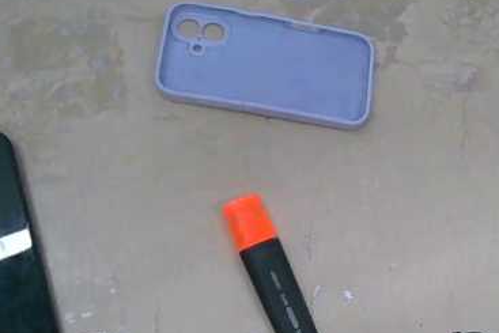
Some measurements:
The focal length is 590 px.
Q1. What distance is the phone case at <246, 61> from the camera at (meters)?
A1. 0.418 m

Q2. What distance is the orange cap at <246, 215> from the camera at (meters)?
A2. 0.373 m

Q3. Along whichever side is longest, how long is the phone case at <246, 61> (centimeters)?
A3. 15.3 cm

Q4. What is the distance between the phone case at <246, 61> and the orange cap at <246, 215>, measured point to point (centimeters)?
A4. 12.1 cm

